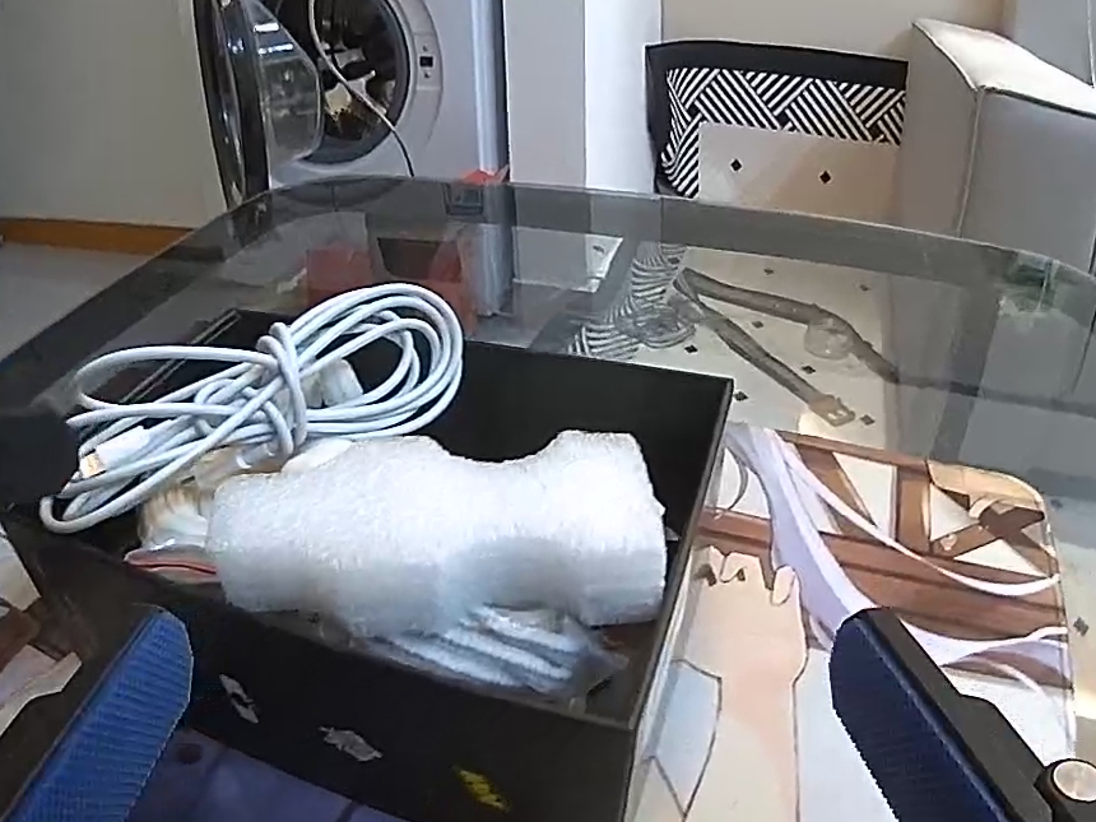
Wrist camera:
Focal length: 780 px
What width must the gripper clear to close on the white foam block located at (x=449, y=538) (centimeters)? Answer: ~4.2 cm.
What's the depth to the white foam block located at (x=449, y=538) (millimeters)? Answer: ~146 mm.
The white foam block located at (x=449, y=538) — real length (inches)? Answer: ~3.6 in.
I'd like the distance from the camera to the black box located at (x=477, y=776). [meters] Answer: ~0.151 m.
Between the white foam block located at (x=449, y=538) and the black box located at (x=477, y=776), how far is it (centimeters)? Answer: ~5.4 cm.
